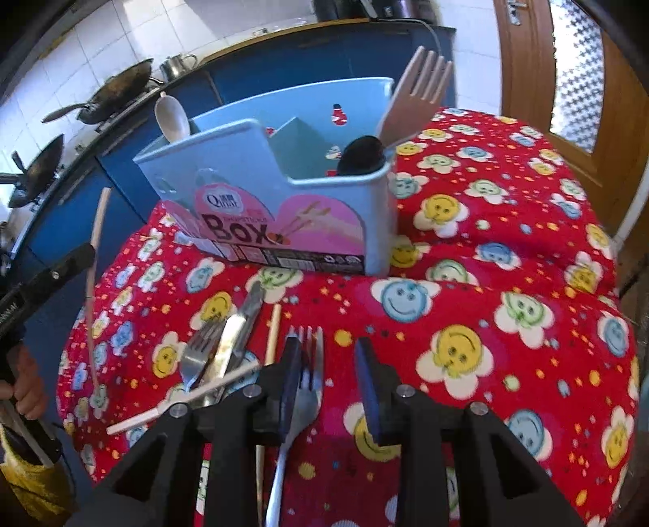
> Not the pixel distance, the real one: how far is the red smiley tablecloth @ (486,304) from the wooden chopstick @ (272,335)?
about 4.9 inches
> Find the distance between the wooden fork @ (417,93) and the camera.
about 3.0 inches
> How far apart, point to point, are the spot at (255,114) and the white spoon @ (172,118)?
about 3.4 inches
> Roughly how far is the spot at (124,224) from the metal fork @ (198,353) in the actual scene?
about 27.5 inches
> What's the range from the camera to the dark spoon @ (363,156)?
about 4.0 inches
> Say the depth of the wooden chopstick @ (272,335).
about 5.6 inches
> Which sits in front relative to the camera, the metal fork @ (198,353) or the spot at (112,276)?
the metal fork @ (198,353)
